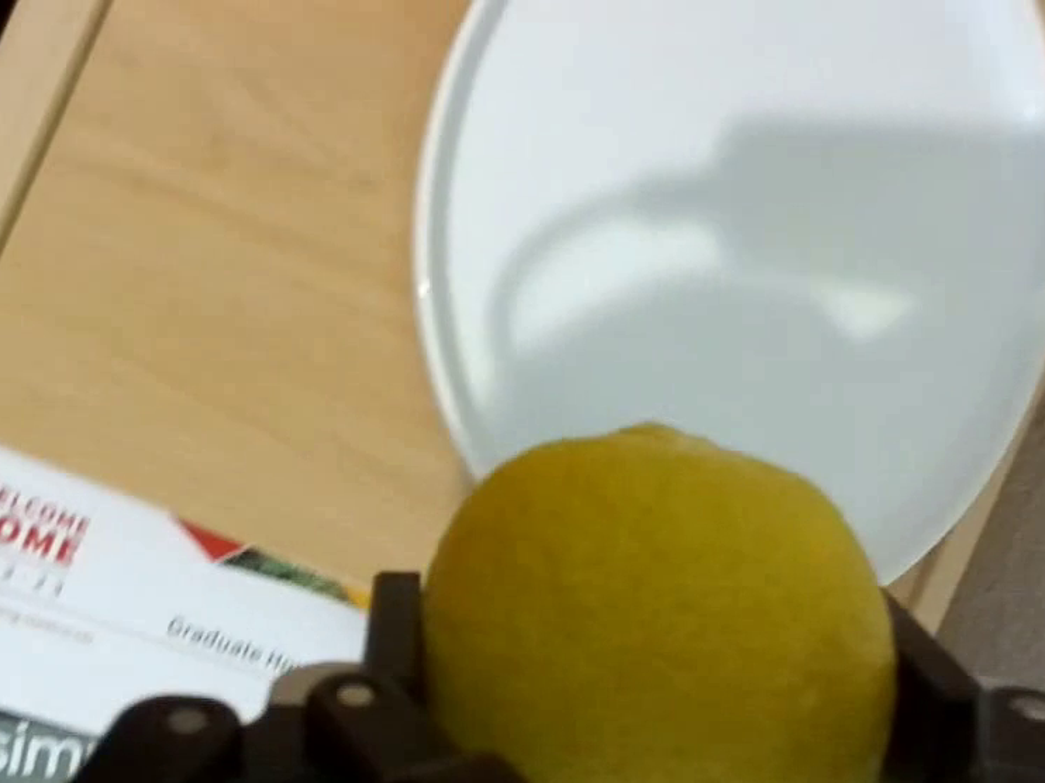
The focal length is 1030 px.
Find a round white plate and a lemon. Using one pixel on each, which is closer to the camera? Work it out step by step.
Round white plate: pixel (740, 241), depth ≈ 35.7 cm
Lemon: pixel (658, 638), depth ≈ 12.7 cm
Compare the depths: 12.7 < 35.7
Answer: lemon
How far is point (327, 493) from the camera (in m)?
0.318
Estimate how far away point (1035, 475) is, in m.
0.530
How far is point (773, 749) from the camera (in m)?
0.126
